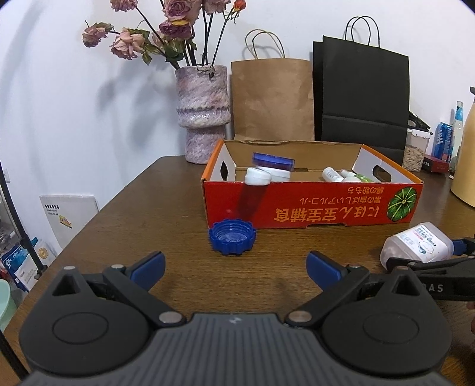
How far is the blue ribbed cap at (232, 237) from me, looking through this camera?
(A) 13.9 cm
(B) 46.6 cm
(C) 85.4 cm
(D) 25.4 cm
(D) 25.4 cm
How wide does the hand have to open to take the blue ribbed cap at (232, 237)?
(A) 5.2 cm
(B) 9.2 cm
(A) 5.2 cm
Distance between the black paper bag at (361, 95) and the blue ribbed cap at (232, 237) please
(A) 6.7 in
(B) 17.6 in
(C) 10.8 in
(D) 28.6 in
(B) 17.6 in
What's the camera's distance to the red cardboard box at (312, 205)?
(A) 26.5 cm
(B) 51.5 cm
(A) 26.5 cm
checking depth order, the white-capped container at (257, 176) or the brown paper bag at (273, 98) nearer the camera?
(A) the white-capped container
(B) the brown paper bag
(A) the white-capped container
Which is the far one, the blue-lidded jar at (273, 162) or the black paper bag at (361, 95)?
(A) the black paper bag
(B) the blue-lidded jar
(A) the black paper bag
